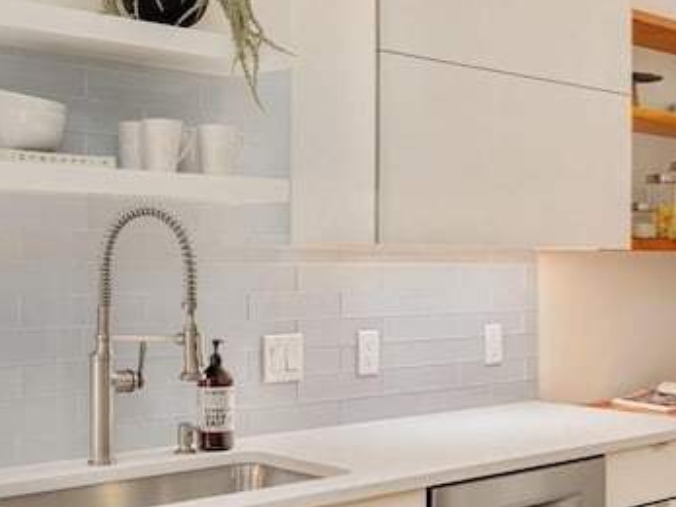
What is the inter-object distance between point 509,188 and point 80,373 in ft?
3.70

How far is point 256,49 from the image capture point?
2.47 meters

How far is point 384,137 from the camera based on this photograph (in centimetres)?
267

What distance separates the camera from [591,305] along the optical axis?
3.65 m

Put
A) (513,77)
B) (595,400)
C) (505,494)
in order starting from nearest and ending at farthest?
(505,494) < (513,77) < (595,400)

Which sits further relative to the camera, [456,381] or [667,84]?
[667,84]

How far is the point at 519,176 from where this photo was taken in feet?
9.69

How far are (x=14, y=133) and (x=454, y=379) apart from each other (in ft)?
4.86

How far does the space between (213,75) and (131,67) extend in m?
0.21

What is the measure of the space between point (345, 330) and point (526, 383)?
0.71m

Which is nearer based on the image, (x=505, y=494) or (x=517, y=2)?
(x=505, y=494)

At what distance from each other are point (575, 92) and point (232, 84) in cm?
94

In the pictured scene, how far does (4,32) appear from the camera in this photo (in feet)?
7.38

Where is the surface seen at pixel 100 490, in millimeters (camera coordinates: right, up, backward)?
(-476, -475, -2399)

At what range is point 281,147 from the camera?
2.87 metres

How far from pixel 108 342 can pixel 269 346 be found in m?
0.51

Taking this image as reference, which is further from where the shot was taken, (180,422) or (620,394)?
(620,394)

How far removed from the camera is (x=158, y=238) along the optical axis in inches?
104

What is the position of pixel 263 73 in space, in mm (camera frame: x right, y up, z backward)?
(-175, 428, -2823)

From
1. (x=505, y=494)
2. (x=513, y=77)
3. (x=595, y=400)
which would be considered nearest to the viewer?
(x=505, y=494)

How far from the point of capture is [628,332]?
378cm

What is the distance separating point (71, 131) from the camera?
2501 mm

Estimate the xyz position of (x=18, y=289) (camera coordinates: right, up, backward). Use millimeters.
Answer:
(-643, -73, -2420)
